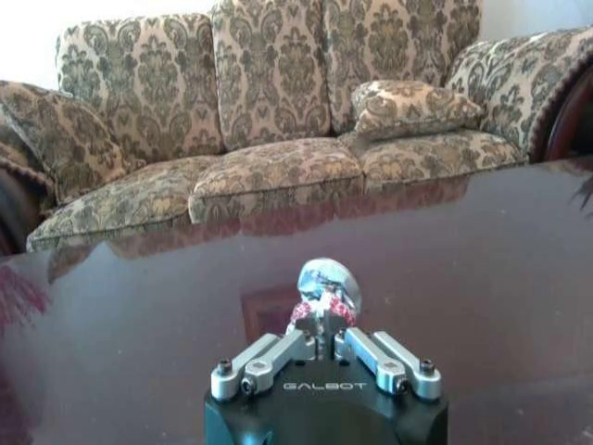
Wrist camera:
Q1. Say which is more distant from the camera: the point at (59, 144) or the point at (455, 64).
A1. the point at (455, 64)

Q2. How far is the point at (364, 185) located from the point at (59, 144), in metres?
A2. 1.07 m

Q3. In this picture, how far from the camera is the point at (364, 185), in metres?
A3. 0.94 m

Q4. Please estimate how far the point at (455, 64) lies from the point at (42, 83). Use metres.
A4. 2.21 m

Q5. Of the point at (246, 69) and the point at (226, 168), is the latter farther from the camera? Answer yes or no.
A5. no

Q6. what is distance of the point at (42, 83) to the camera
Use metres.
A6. 1.70 m

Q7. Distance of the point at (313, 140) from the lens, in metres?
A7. 1.32 m

